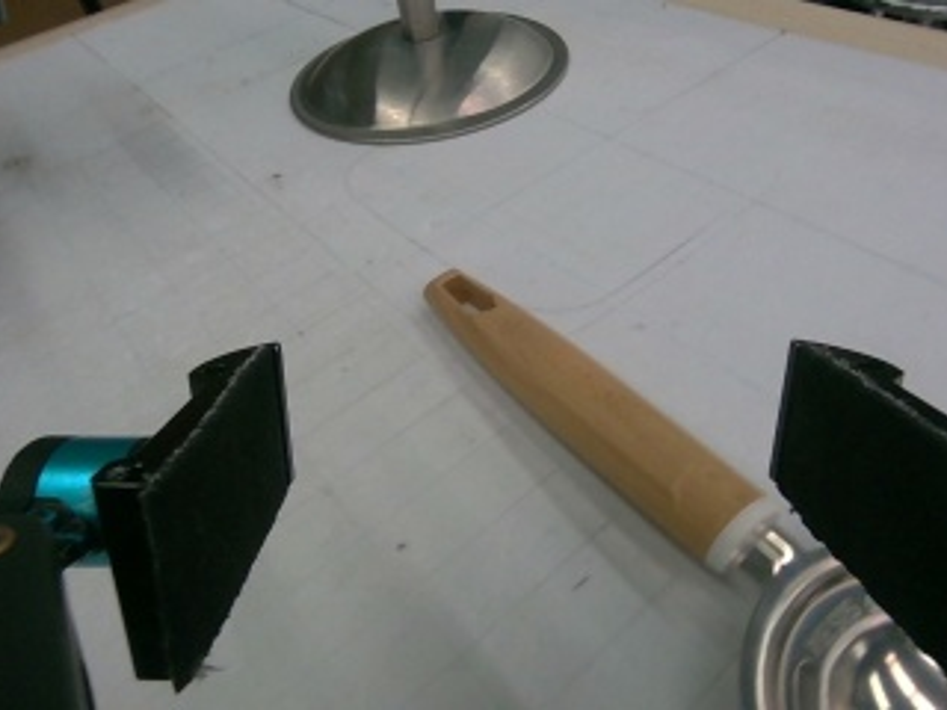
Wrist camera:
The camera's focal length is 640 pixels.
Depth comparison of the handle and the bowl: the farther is the handle.
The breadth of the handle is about 0.02 m.
